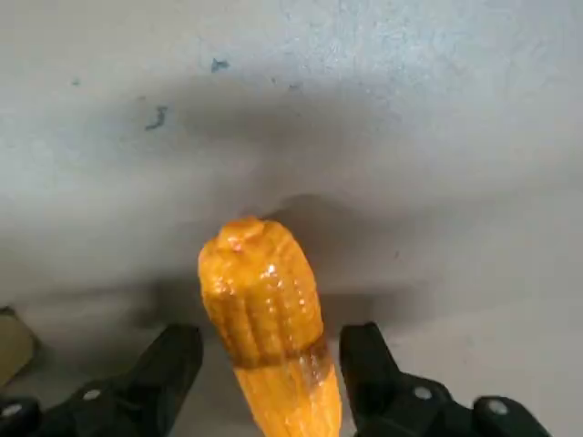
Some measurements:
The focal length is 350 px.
Q1. Calculate the distance from the corn at (269, 318) to the spot at pixel (276, 238). In cm, please.
A1. 2.9 cm.

Q2. How far is the corn at (269, 318) from me, looking through this camera? In cm, please.
A2. 12.9 cm.

Q3. What is the distance between the camera and the spot at pixel (99, 368)? In cm, please.
A3. 19.7 cm.

Q4. Depth estimate for the spot at pixel (271, 258), please. In cm, please.
A4. 12.7 cm.

Q5. How far does the camera sit from the spot at pixel (203, 217)? In cm, please.
A5. 16.3 cm.

